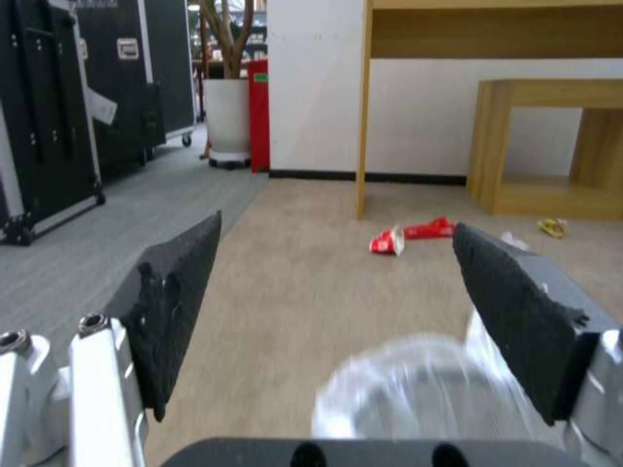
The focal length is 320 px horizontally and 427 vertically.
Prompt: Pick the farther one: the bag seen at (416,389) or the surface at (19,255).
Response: surface at (19,255)

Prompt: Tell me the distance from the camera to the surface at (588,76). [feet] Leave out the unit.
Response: 5.8

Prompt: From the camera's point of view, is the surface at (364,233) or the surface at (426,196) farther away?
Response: surface at (426,196)

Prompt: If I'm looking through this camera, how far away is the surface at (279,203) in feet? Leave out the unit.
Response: 5.4

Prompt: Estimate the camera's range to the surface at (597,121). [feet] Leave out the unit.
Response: 5.2

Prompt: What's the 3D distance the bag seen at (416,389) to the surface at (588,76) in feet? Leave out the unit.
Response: 7.4

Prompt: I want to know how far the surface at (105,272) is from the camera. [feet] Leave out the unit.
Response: 3.5

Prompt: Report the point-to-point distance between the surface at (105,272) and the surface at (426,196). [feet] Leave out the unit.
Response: 5.1

